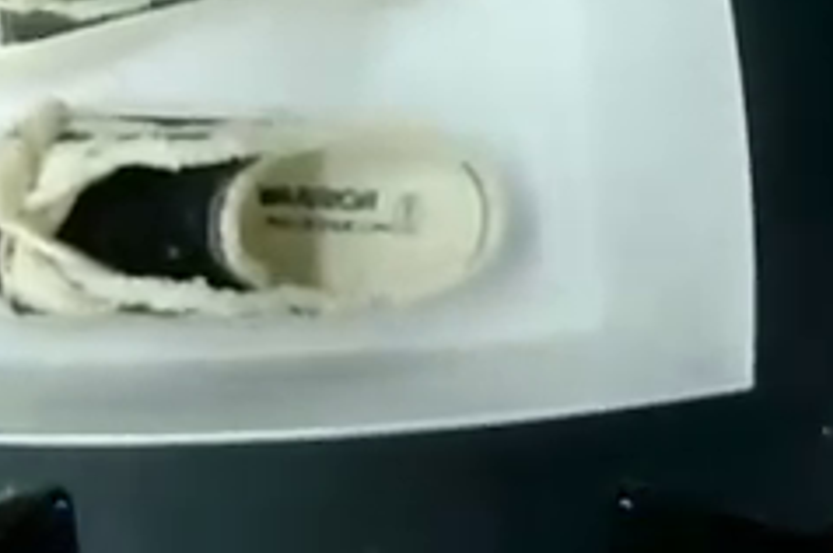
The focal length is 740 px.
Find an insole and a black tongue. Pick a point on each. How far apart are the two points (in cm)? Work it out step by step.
Insole: at (383, 222), depth ~ 31.6 cm
Black tongue: at (145, 222), depth ~ 27.1 cm
Gap across the image ~ 9.1 cm
Depth gap = 31.6 - 27.1 = 4.5 cm
Distance = sqrt(gap across the image**2 + depth gap**2) = sqrt(9.1**2 + 4.5**2) = 10.2 cm
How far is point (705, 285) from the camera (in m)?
0.237
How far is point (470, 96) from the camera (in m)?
0.343
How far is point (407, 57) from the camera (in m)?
0.343
